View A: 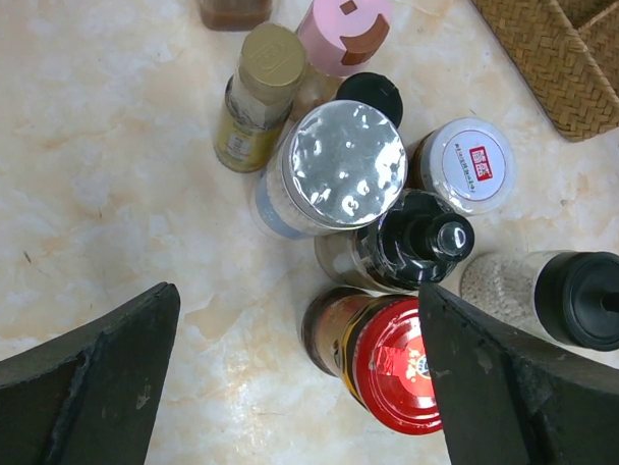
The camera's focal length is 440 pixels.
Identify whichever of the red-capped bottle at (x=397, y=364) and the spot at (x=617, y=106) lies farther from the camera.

The spot at (x=617, y=106)

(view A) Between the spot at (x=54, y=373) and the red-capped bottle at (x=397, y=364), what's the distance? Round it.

17 cm

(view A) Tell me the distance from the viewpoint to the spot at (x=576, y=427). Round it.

7 cm

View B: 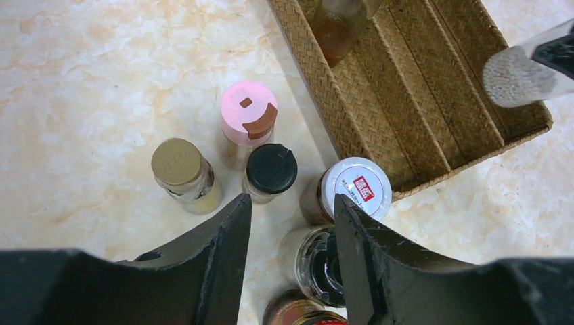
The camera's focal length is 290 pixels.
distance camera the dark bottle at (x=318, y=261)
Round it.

21 cm

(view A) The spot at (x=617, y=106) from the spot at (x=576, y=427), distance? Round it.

36 cm

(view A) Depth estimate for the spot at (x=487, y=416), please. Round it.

10 cm

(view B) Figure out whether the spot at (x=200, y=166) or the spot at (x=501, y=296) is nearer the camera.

The spot at (x=501, y=296)

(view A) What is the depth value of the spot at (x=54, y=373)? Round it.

7 cm

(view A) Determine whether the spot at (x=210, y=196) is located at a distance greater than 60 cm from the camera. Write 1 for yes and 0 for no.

0

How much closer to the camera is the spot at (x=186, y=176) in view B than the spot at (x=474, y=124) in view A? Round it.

11 cm

